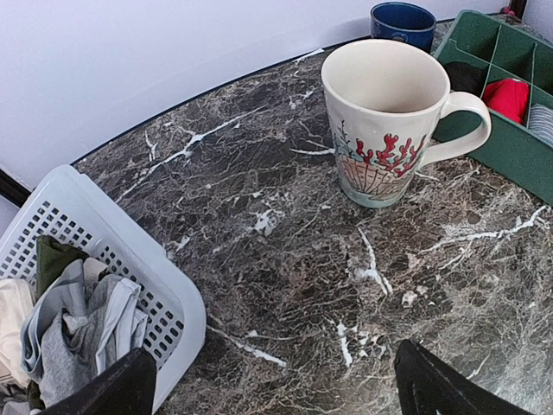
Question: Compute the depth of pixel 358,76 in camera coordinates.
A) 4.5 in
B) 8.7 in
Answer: B

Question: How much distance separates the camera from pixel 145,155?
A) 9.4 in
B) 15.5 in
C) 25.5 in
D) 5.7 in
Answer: B

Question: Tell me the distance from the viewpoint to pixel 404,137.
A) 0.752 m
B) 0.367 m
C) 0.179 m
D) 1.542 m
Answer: C

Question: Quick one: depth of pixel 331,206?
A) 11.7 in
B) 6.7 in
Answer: A

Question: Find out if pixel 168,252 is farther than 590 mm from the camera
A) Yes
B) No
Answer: B

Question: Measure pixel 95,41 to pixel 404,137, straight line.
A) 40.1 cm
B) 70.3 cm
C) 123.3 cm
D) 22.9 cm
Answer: A

